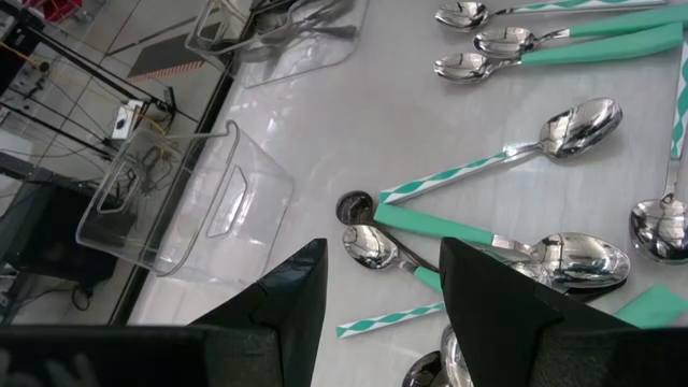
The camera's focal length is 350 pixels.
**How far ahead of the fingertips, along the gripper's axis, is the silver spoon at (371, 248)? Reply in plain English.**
Ignoring sideways offset, the silver spoon at (371, 248) is ahead of the fingertips along the gripper's axis by 182 millimetres.

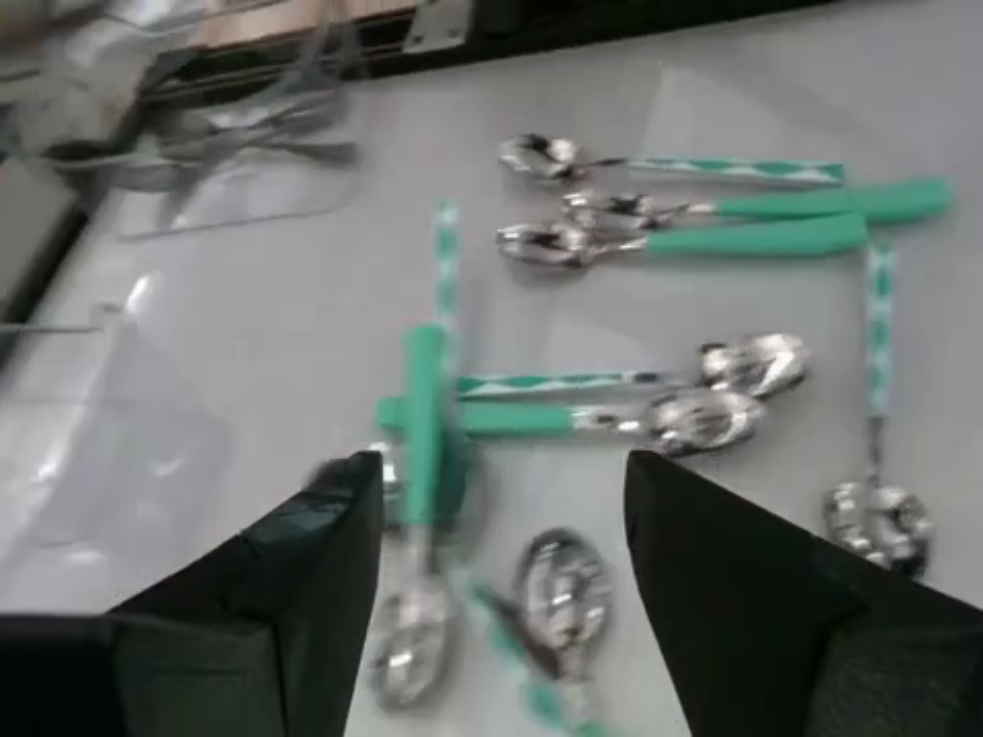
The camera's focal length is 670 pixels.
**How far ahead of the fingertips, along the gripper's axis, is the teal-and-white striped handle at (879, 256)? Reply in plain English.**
Ignoring sideways offset, the teal-and-white striped handle at (879, 256) is ahead of the fingertips along the gripper's axis by 228 millimetres.

